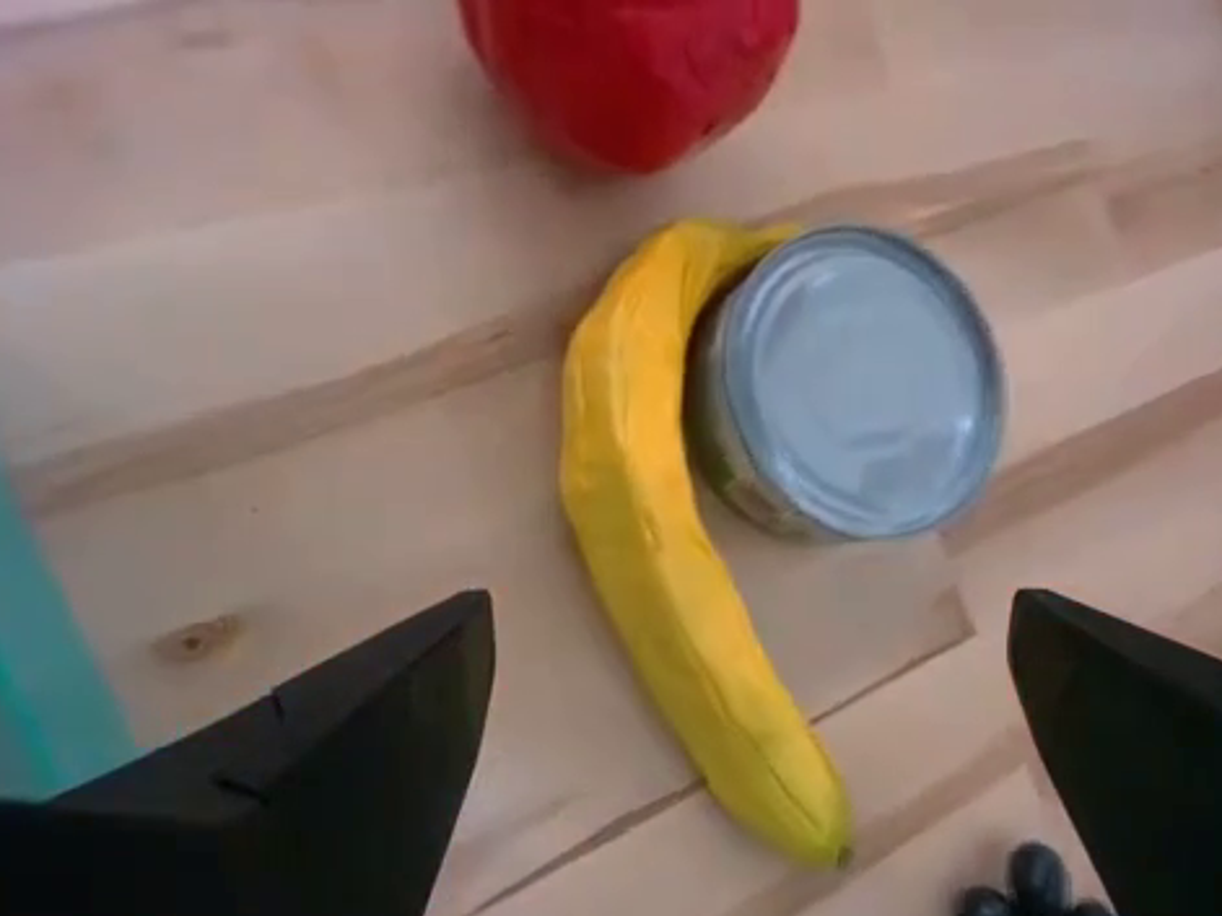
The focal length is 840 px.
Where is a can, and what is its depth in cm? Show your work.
Location: (844, 372)
Edge pixels: (844, 227), (844, 538)
Size in pixels = 538 - 227 = 311 px
Actual size ≈ 8.4 cm
Depth = focal length × actual size / size in pixels = 840 × 8.4 / 311 = 22.7 cm
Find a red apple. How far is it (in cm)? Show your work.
Location: (631, 76)
Edge pixels: (496, 86), (769, 86)
Size in pixels = 769 - 496 = 273 px
Actual size ≈ 6.3 cm
Depth = focal length × actual size / size in pixels = 840 × 6.3 / 273 = 19.4 cm
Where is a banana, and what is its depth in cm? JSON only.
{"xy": [660, 574], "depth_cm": 19.1}
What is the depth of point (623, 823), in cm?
21.4
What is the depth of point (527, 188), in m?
0.228
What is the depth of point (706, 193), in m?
0.248
